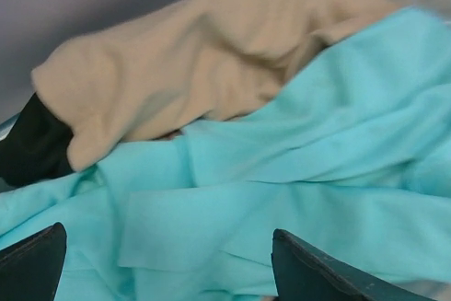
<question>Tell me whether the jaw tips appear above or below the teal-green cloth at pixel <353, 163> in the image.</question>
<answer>Below.</answer>
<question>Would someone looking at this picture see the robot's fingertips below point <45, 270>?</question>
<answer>No.</answer>
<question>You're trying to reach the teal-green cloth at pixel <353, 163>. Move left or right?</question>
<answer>Right.</answer>
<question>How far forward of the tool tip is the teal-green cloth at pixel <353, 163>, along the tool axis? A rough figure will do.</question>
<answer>9 cm.</answer>
